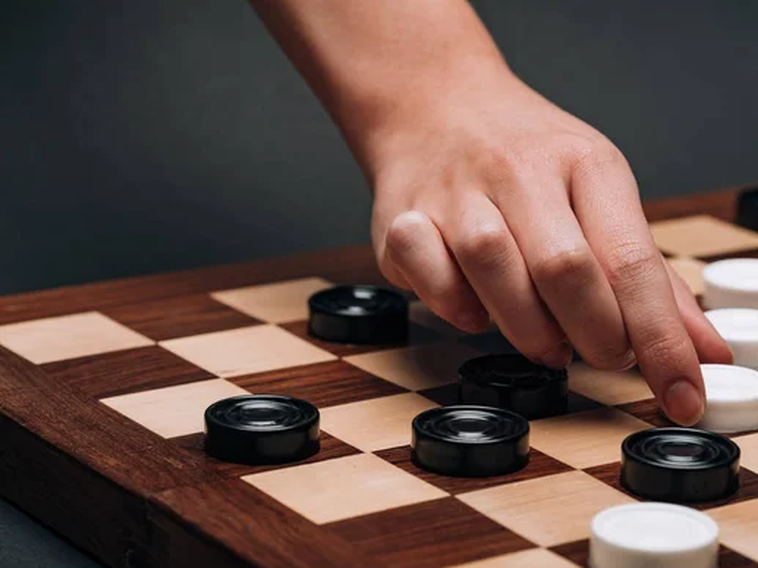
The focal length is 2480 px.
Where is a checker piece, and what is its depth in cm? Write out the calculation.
Position in the image: (679, 465)
Edge pixels: (622, 461), (738, 468)
Span in pixels = √((738 - 622)² + (468 - 461)²) = 116 px
Physical span ≈ 3.0 cm
Depth = focal length · physical span / span in pixels = 2480 · 3.0 / 116 = 64.1 cm
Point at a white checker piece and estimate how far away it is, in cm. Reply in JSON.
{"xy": [752, 285], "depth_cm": 81.6}
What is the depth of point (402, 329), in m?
0.786
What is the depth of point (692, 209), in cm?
97.2
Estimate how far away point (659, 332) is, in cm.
69.3
